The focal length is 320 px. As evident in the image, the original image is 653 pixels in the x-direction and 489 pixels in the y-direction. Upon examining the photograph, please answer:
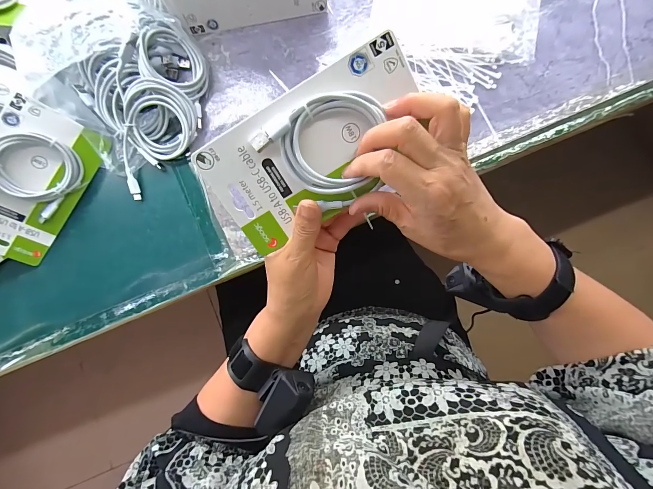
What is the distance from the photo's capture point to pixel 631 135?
118.2cm

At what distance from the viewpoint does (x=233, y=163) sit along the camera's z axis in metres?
0.25

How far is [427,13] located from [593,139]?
136.4cm

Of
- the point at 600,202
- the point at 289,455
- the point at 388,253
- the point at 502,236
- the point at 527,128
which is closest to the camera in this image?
the point at 289,455

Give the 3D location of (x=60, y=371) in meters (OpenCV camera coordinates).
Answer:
(-1.165, 0.558, 1.413)

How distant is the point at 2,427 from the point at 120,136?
1578 millimetres

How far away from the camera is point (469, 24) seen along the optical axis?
386 millimetres

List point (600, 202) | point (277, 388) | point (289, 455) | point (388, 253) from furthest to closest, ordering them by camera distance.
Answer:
point (600, 202)
point (388, 253)
point (277, 388)
point (289, 455)

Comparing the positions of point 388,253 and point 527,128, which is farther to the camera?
point 388,253

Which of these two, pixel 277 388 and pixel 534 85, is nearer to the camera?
pixel 277 388

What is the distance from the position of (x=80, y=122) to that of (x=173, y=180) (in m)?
0.13

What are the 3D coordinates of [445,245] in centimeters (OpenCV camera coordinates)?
(9.4, 0.0, 25.3)

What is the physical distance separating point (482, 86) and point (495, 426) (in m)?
0.36

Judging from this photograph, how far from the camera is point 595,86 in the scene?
14.56 inches

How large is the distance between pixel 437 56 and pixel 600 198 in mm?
1415

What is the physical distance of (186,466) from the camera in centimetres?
28.8

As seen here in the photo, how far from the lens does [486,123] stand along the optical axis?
1.225 feet

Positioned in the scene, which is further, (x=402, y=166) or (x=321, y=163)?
(x=321, y=163)

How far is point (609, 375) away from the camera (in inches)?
10.48

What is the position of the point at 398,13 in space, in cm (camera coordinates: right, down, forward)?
(8.8, -28.2, 39.3)

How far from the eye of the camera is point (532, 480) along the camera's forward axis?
0.598 ft

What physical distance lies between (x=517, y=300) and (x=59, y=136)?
517 millimetres

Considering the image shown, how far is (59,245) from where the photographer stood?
402 mm
